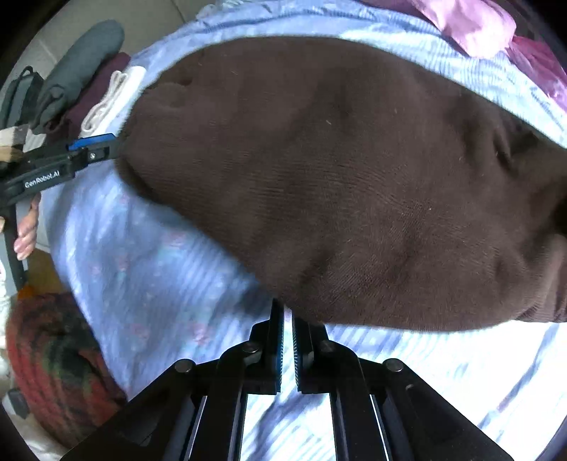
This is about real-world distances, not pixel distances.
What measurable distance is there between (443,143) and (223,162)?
0.444 feet

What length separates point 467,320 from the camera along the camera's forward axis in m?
0.090

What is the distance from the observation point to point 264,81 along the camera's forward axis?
0.123 m

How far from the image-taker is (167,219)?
158mm

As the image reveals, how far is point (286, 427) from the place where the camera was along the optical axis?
107mm

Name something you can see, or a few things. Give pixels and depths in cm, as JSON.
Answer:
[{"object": "pants", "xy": [337, 177], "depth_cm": 10.1}]

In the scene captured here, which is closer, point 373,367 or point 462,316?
point 373,367

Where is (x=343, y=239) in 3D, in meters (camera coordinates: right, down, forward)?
(0.027, -0.002, 0.101)

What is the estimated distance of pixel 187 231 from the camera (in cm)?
15.2

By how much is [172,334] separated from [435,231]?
0.181 metres

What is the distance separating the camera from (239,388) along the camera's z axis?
0.179 feet

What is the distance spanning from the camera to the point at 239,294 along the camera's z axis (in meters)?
0.134

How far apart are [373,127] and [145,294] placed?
0.646 feet

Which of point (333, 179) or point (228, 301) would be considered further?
point (228, 301)

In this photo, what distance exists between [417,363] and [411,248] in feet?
0.240

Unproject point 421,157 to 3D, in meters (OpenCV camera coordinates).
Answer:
(0.077, -0.049, 0.100)

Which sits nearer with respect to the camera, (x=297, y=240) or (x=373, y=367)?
(x=373, y=367)

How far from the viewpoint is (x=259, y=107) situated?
0.118 m
